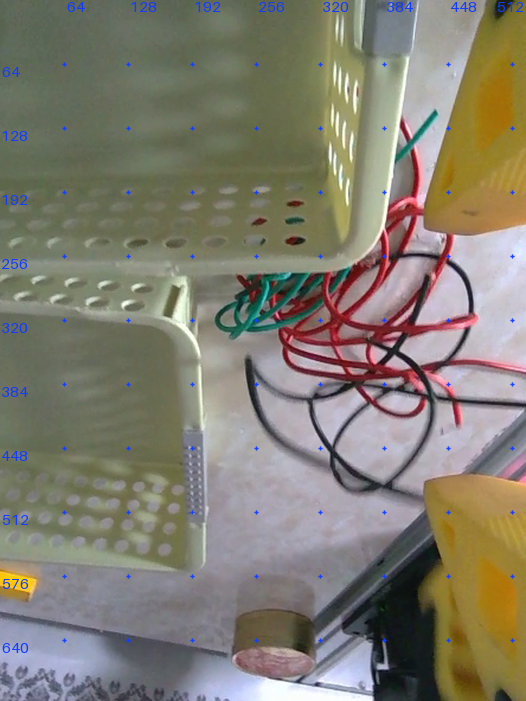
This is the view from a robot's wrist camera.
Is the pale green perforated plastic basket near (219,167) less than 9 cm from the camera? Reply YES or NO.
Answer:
NO.
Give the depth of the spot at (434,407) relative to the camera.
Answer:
31.4 cm.
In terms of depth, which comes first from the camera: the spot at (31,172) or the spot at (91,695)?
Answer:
The spot at (31,172).
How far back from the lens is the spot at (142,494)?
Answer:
34.6 cm.
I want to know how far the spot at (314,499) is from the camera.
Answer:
38.7 cm.
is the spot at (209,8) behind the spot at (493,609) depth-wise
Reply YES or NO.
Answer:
YES.
